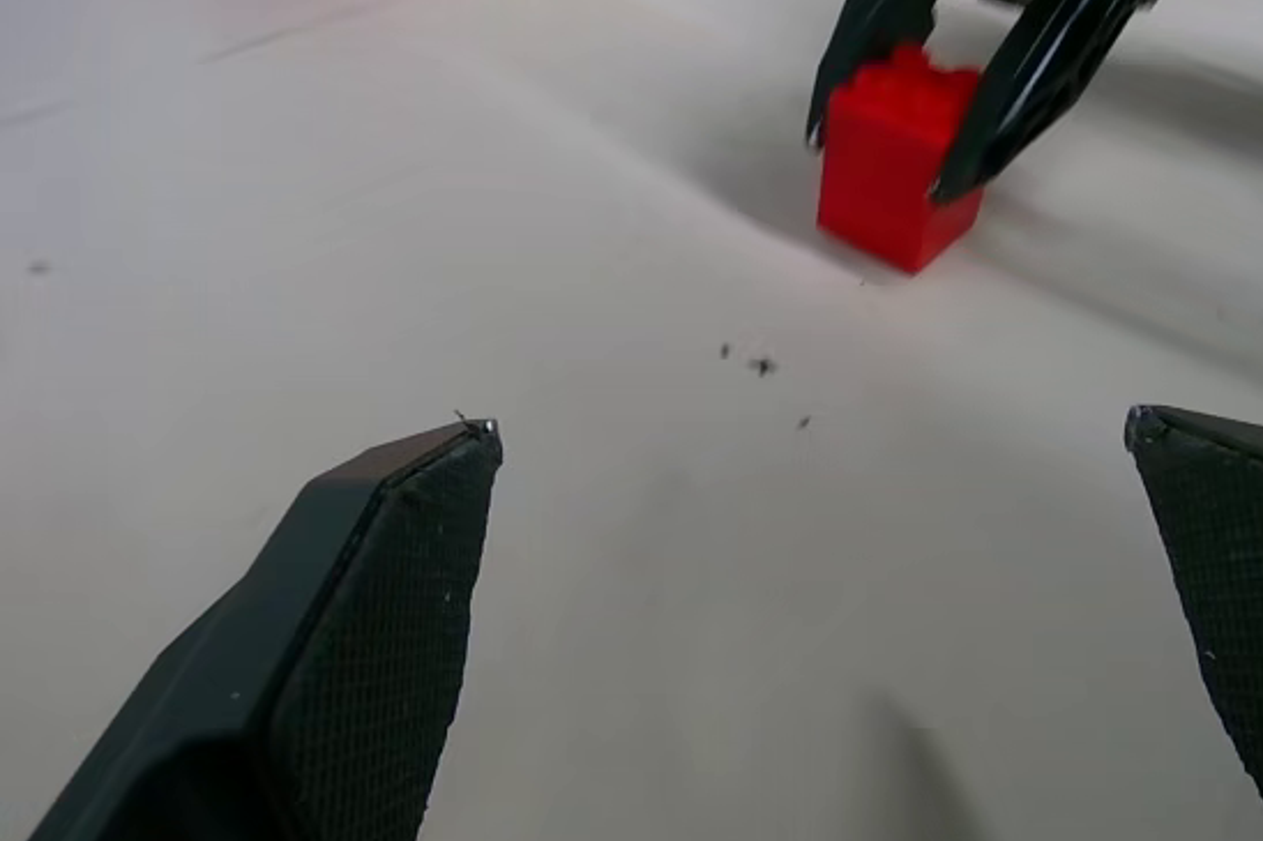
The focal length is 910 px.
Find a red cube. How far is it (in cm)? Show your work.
Position in the image: (897, 187)
Endpoints: (894, 267), (912, 46)
Apparent size = sqrt((912 - 894)^2 + (267 - 46)^2) = 222 px
Physical size ≈ 5.1 cm
Distance = focal length * physical size / apparent size = 910 * 5.1 / 222 = 20.9 cm
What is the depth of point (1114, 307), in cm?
21.8
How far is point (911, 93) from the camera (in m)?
0.203
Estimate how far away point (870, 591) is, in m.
0.152
